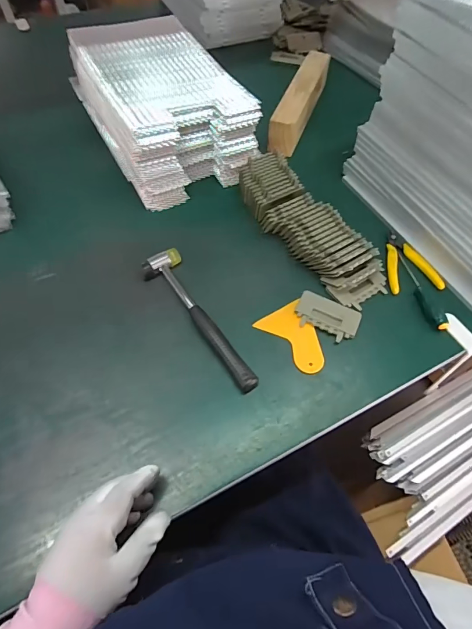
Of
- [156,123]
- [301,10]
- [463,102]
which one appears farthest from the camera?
[301,10]

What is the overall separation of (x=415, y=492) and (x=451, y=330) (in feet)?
0.805

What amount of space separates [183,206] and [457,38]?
0.432 m

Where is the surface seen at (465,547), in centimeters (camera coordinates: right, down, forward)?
(40.4, 40.9, 67.2)

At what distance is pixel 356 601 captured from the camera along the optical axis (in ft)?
0.768

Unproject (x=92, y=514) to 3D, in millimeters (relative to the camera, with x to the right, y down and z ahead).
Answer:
(-123, 172, 340)

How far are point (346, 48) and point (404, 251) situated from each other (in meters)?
0.622

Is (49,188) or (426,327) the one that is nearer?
(426,327)

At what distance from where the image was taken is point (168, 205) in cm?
63.5

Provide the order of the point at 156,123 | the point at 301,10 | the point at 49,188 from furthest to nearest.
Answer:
1. the point at 301,10
2. the point at 49,188
3. the point at 156,123

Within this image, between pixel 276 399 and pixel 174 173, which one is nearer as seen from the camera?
pixel 276 399

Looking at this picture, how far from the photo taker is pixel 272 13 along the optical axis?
886 mm

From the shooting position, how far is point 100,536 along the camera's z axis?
1.062ft

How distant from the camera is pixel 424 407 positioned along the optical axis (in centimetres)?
60.2

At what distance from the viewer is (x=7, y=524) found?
400mm

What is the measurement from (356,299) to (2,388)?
0.468m

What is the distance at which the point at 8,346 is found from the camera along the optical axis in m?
0.512

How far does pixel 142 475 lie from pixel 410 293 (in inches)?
16.63

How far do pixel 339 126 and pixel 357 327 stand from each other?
1.518 feet

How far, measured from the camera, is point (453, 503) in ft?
1.823

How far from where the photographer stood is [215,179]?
0.669 metres

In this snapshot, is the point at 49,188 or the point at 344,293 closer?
the point at 344,293

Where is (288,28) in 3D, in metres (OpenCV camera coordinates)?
(0.131, -0.711, 0.922)
